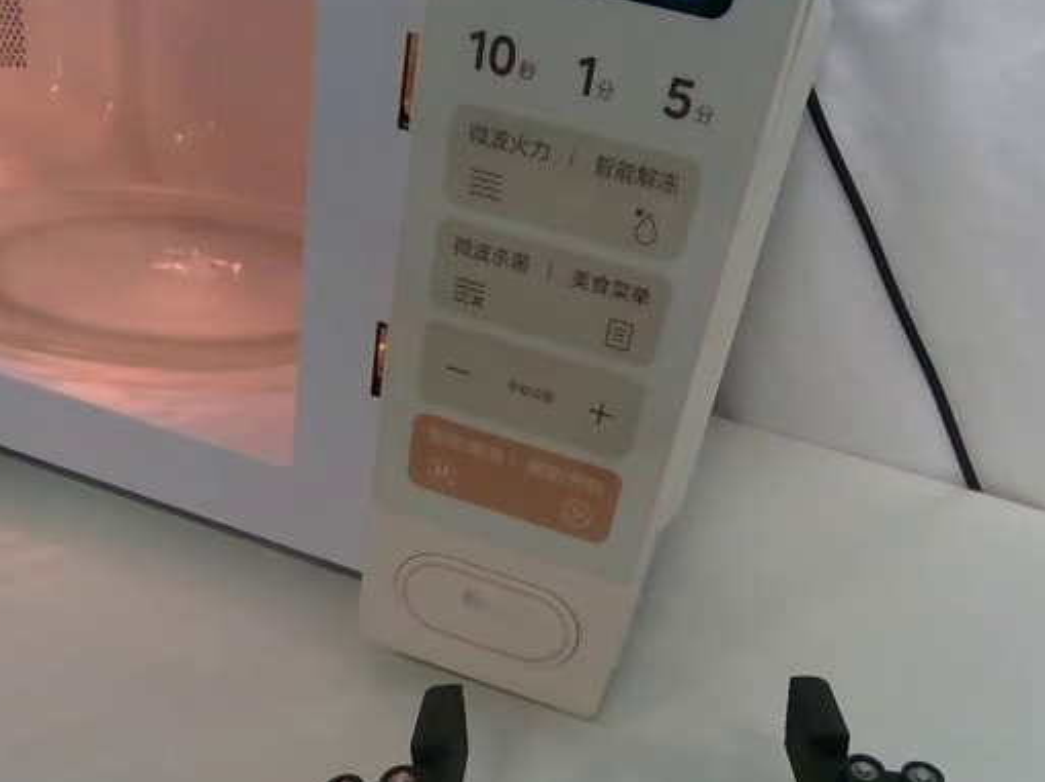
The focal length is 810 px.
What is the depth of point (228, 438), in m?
0.282
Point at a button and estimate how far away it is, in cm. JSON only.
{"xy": [487, 608], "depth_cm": 24.0}
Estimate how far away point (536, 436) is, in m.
0.212
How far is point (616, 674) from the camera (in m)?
0.287
